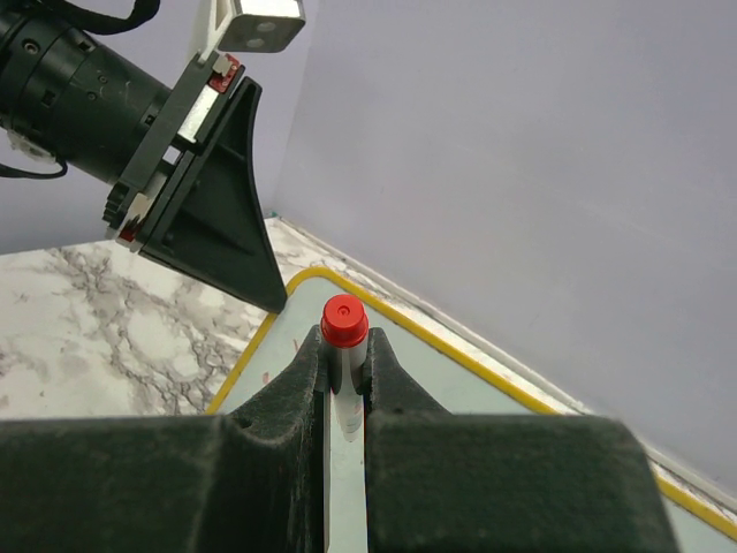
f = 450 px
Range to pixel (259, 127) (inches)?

29.7 in

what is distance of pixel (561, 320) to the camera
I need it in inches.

24.3 in

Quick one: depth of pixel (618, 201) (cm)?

55.1 cm

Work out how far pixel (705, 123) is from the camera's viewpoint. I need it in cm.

49.1 cm

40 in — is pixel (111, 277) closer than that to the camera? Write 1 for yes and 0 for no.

1

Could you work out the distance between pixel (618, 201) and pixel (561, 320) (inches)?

6.8 in

